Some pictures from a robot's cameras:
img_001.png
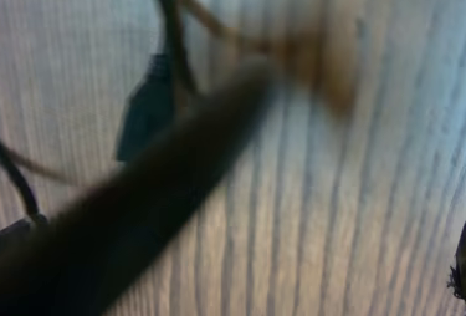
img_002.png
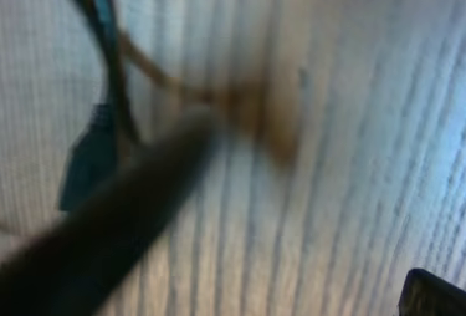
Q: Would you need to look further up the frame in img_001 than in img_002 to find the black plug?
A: yes
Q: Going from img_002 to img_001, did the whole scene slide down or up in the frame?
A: up
